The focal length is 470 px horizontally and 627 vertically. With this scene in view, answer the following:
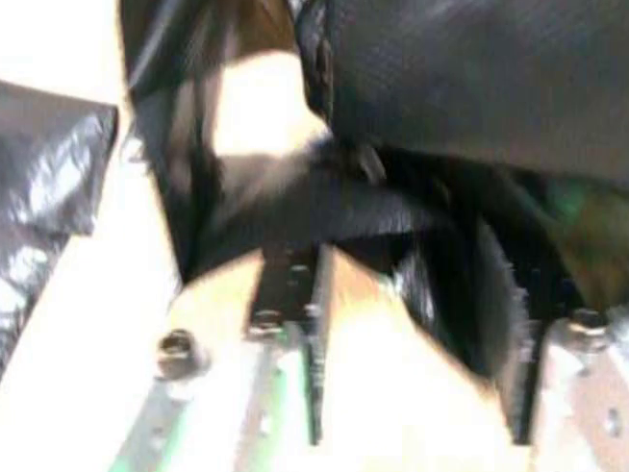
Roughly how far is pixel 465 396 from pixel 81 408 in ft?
0.921

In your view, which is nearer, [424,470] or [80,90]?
[424,470]

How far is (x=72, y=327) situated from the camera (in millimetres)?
384

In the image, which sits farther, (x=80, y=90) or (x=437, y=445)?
(x=80, y=90)

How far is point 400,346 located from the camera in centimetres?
33.2

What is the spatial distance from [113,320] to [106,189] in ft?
0.274

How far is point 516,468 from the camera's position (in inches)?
11.82

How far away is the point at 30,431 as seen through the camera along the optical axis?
370mm

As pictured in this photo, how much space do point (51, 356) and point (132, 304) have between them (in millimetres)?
67

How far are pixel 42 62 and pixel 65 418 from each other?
0.245 m

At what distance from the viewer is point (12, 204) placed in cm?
39.1

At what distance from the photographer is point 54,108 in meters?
0.407

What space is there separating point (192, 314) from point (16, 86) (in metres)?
0.225

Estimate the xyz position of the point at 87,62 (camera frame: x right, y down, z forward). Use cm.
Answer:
(-20.5, -11.8, 44.1)

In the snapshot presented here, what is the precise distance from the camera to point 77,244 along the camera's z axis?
39.8 cm

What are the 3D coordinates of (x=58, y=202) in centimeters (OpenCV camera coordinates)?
(-20.4, -2.0, 39.4)

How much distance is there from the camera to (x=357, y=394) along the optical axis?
33.0 cm

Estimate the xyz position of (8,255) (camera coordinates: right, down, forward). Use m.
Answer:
(-0.238, 0.011, 0.388)

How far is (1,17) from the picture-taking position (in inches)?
18.44

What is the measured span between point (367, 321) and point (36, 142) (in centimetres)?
28.9
